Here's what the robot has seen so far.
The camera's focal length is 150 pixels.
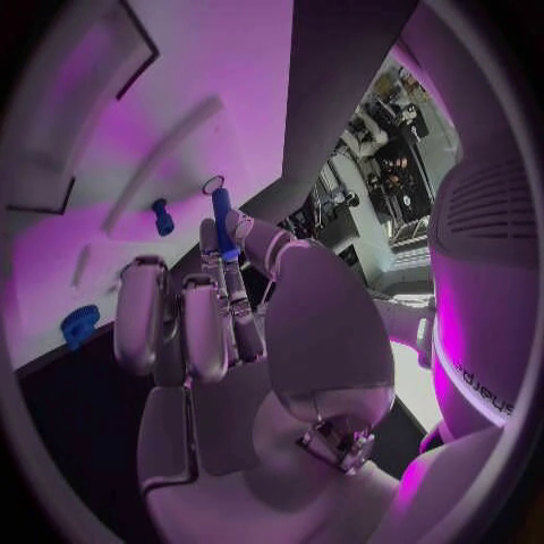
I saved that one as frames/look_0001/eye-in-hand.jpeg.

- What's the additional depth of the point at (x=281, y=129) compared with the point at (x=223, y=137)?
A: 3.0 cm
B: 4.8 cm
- A
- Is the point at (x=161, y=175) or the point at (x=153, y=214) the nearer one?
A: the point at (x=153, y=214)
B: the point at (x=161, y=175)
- B
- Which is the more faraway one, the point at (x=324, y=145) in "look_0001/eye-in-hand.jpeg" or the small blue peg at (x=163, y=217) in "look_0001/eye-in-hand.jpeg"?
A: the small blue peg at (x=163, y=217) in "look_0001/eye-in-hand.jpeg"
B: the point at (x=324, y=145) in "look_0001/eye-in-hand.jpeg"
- B
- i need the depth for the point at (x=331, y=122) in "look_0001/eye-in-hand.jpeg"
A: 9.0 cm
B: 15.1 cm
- B
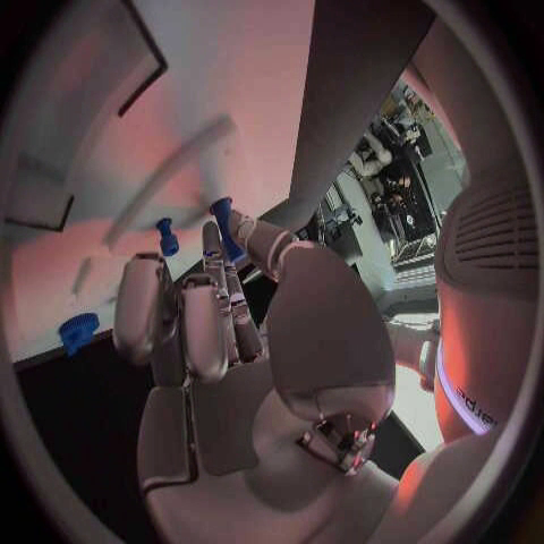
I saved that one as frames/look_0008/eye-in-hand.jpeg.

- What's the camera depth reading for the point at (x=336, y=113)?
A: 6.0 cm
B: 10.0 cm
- B
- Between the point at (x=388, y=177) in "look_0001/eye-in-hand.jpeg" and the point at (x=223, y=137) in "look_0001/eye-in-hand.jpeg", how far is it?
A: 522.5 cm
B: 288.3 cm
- B
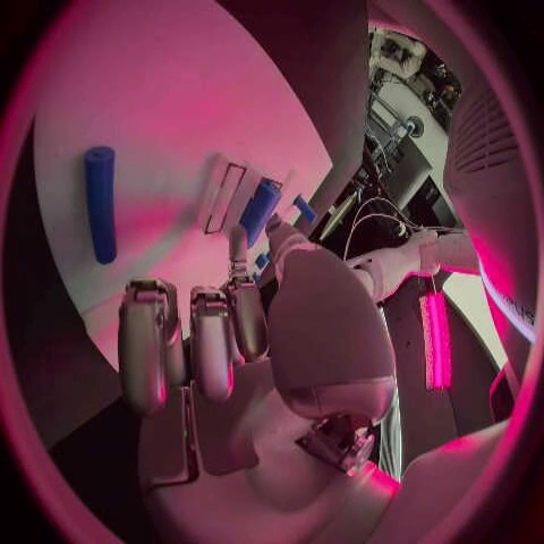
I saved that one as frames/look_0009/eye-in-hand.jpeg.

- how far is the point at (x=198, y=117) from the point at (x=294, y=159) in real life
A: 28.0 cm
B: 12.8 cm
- B
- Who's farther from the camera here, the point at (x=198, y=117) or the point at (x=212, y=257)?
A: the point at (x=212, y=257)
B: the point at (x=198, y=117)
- A
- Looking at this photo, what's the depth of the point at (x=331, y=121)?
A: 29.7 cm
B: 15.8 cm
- B
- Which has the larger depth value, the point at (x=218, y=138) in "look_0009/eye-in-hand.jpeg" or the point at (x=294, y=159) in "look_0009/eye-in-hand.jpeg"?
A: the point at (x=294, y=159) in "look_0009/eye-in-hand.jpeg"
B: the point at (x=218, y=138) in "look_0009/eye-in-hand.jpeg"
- A
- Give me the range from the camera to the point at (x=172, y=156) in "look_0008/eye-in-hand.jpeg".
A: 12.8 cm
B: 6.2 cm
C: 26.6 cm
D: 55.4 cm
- B
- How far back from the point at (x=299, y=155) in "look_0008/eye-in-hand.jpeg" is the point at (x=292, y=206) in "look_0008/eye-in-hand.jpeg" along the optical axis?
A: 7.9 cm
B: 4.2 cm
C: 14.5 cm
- C
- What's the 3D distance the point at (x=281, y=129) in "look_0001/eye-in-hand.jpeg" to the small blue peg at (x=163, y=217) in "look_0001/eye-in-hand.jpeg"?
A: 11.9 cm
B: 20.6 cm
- A
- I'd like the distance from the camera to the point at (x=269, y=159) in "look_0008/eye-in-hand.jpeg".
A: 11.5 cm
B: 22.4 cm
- A
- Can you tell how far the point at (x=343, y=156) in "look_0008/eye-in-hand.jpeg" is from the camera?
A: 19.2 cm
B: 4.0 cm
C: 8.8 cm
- A
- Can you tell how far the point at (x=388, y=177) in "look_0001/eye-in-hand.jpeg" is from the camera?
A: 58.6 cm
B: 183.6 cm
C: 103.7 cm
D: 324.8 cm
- B
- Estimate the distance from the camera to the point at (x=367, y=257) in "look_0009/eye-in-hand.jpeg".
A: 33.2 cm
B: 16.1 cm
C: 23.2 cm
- A
